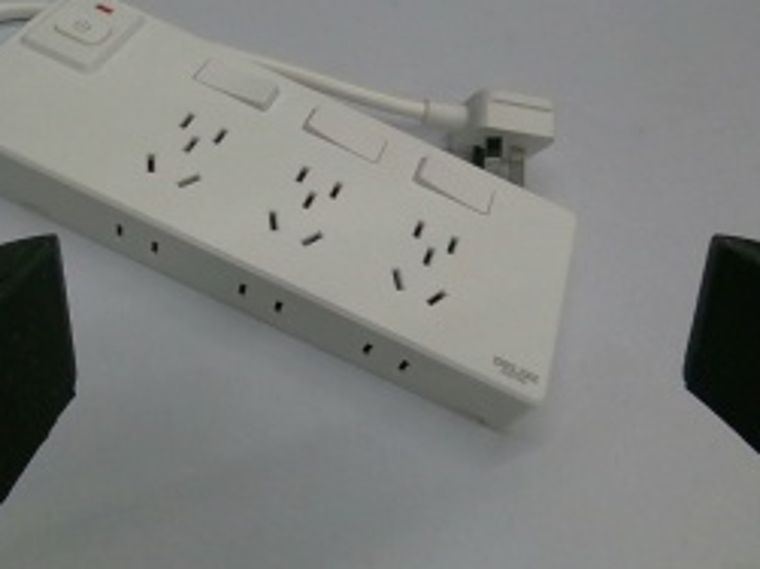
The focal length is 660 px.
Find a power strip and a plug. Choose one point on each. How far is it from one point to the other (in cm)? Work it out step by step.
Power strip: pixel (119, 122), depth ≈ 21.9 cm
Plug: pixel (507, 131), depth ≈ 25.9 cm
Difference in the image plane ≈ 14.0 cm
Depth difference = 25.9 - 21.9 = 4.0 cm
Straight-line distance = √(difference in the image plane² + depth difference²) = √(14.0² + 4.0²) = 14.6 cm
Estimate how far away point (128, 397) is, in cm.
19.2
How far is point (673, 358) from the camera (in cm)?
24.9
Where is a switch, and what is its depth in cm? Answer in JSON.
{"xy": [222, 77], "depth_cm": 24.1}
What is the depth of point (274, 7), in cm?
31.2
